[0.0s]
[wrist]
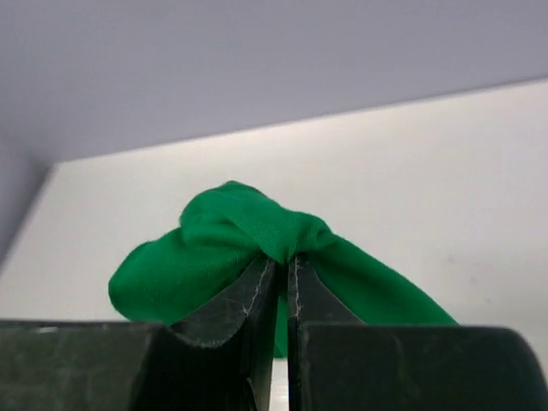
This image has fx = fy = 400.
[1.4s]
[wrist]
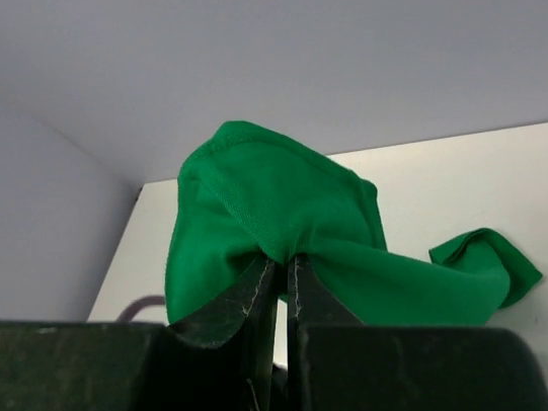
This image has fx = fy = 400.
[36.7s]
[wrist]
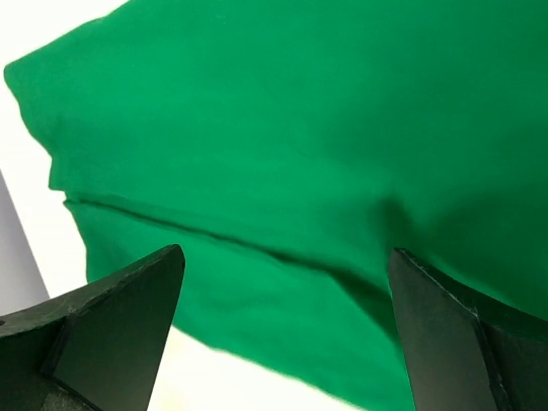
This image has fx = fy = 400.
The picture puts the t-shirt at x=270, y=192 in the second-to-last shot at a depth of 14.7 cm.
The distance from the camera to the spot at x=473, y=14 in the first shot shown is 52.0 cm.
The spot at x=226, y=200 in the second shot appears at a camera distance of 14.7 cm.
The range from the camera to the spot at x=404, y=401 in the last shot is 19.3 cm.
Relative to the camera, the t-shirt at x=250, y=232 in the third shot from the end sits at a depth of 13.6 cm.
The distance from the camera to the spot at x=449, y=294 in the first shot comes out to 46.2 cm.
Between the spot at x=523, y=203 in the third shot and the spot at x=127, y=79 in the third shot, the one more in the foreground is the spot at x=523, y=203 in the third shot.
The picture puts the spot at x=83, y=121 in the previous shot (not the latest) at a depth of 83.1 cm.
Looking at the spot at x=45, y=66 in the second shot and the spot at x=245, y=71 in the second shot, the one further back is the spot at x=45, y=66 in the second shot.
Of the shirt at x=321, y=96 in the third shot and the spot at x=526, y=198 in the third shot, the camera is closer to the spot at x=526, y=198 in the third shot.
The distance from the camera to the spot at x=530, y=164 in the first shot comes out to 51.3 cm.
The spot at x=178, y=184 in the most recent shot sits 25.2 cm from the camera.
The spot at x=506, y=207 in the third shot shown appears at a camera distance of 12.5 cm.
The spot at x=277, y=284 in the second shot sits 10.3 cm from the camera.
